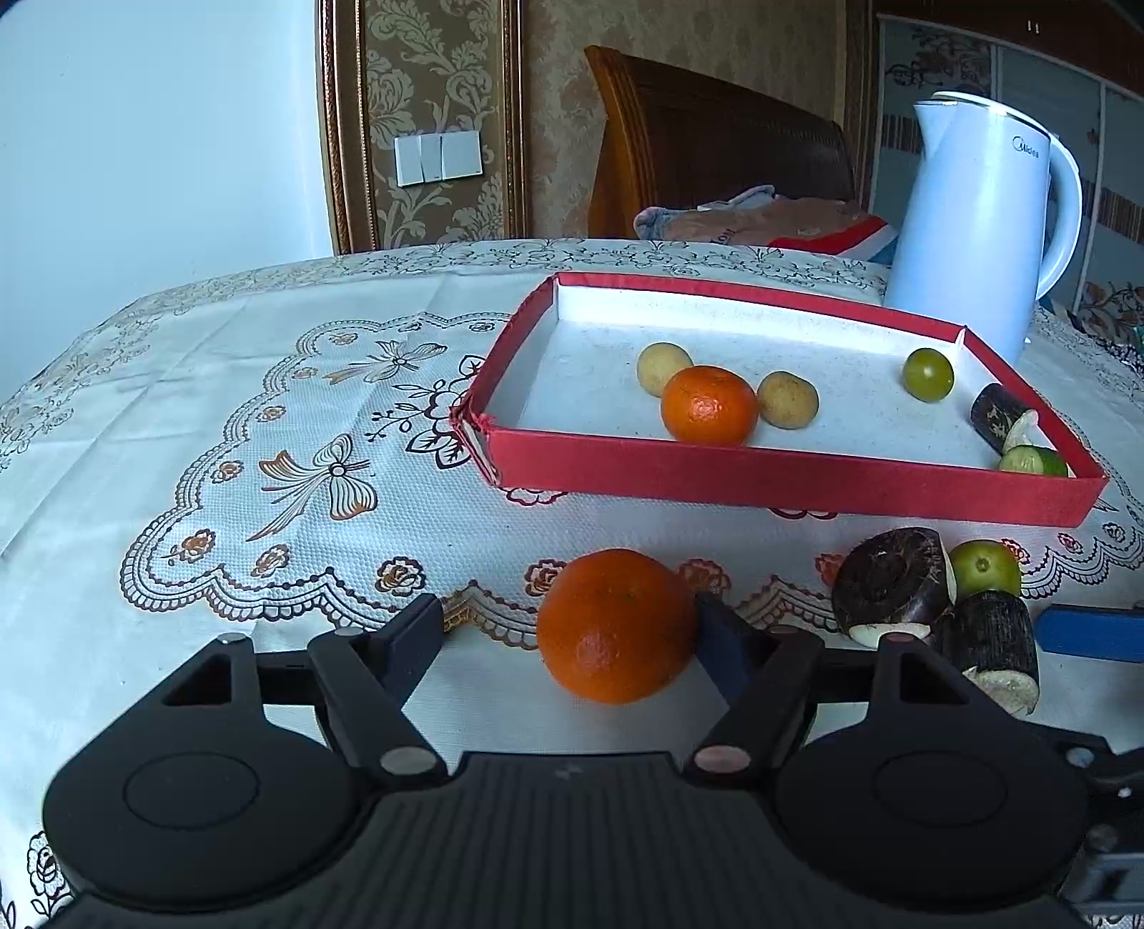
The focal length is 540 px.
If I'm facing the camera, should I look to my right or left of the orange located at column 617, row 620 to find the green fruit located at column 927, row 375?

left

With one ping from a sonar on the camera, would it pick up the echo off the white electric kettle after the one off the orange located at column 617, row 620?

yes

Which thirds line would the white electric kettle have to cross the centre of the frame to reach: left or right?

left

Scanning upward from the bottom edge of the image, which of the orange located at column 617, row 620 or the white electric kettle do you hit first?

the orange

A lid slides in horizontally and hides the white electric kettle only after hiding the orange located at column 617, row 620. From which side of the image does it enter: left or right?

left

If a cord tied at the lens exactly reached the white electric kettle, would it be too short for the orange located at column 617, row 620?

no

